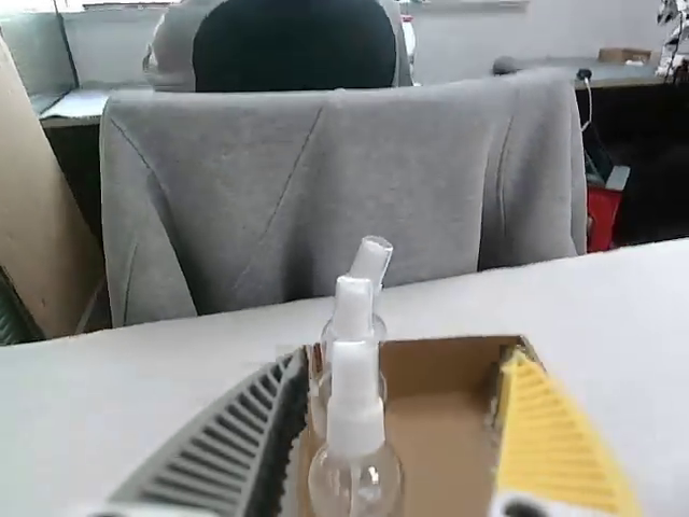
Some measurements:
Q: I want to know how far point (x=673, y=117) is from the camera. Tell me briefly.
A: About 1.79 m from the camera.
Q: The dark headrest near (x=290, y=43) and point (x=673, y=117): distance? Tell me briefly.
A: 1.67 m
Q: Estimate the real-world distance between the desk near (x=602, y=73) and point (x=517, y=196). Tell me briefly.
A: About 1.57 m, straight-line.
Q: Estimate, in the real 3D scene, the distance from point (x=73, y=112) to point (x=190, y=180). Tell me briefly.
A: About 1.35 m.
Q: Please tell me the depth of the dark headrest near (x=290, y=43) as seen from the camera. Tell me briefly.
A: Approximately 0.75 m.
